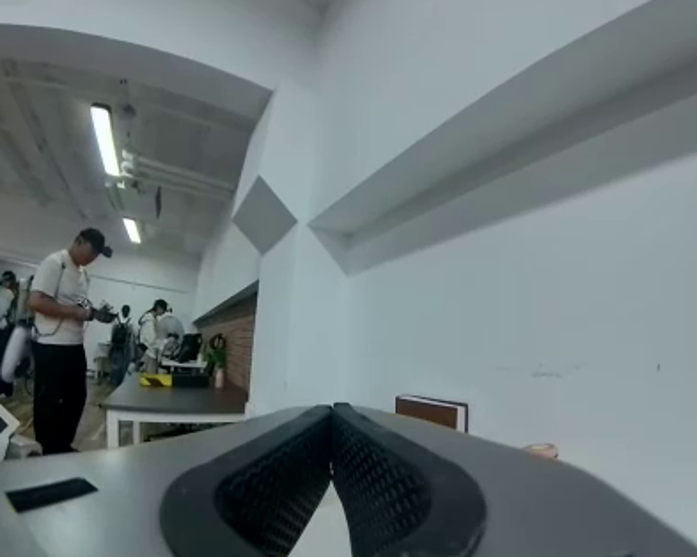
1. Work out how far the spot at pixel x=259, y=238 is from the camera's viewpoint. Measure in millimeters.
1065 mm
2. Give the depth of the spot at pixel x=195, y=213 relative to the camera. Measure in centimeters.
392.4 cm
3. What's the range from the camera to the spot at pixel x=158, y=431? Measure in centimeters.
217.4 cm
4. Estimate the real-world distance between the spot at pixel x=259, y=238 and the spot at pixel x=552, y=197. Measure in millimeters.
984 mm
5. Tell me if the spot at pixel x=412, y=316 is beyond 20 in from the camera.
Yes
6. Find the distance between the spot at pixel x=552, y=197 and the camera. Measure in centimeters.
40.8 cm
